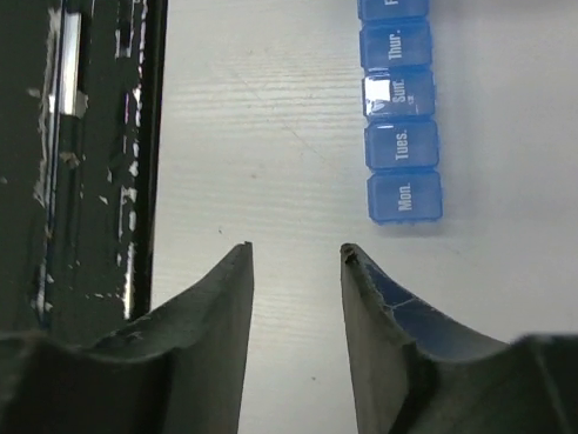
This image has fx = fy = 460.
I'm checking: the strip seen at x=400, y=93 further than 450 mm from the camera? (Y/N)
N
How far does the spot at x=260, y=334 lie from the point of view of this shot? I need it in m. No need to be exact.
0.28 m.
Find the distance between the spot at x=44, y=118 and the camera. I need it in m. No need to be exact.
That's 0.31 m.
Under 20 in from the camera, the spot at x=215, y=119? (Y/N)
Y
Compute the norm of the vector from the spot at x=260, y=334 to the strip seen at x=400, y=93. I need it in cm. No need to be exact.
Looks like 16 cm.
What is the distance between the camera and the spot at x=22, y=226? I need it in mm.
The spot at x=22, y=226 sits about 308 mm away.
